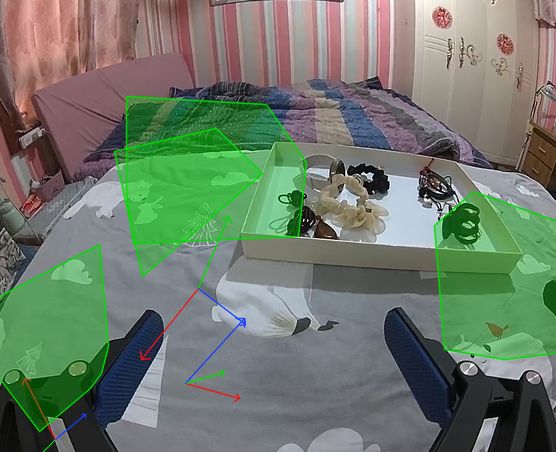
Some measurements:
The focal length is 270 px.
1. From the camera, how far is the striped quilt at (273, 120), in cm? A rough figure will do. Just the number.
138
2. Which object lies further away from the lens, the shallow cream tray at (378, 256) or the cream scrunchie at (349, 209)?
cream scrunchie
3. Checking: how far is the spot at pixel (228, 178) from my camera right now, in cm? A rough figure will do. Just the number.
40
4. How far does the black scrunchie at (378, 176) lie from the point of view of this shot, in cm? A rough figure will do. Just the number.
37
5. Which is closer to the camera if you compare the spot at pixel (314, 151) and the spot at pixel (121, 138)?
spot at pixel (314, 151)
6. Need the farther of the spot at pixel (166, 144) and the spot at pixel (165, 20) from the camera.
spot at pixel (165, 20)
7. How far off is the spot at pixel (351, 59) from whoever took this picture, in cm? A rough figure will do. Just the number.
237
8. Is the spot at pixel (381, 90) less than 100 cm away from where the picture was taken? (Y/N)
N.
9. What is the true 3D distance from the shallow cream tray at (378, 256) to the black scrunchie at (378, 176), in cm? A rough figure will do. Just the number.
17
